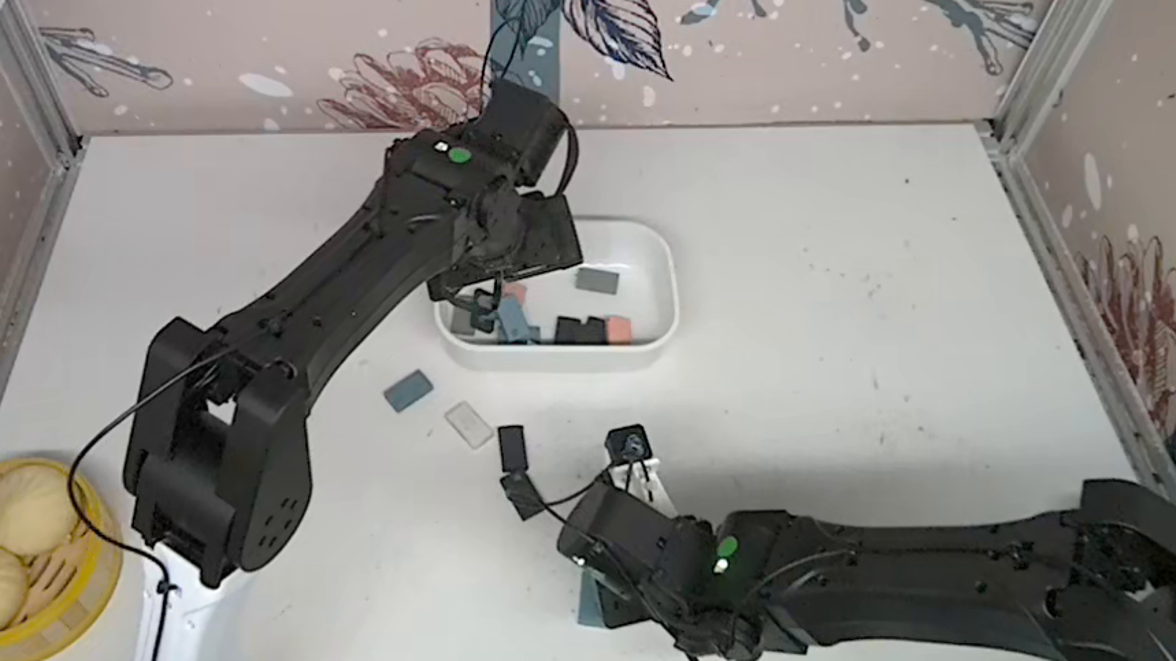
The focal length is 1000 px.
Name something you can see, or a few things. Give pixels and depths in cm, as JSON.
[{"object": "white eraser", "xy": [462, 416], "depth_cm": 97.8}, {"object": "blue eraser", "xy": [410, 387], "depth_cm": 99.9}]
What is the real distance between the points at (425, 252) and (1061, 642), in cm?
38.8
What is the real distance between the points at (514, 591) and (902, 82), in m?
0.797
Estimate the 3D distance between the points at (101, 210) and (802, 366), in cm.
80.9
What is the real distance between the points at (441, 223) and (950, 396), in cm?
63.1
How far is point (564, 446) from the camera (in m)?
0.962
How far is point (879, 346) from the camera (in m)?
1.061
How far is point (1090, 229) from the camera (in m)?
1.133
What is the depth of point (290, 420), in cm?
51.6
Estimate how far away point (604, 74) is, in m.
1.229
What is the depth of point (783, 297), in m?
1.068
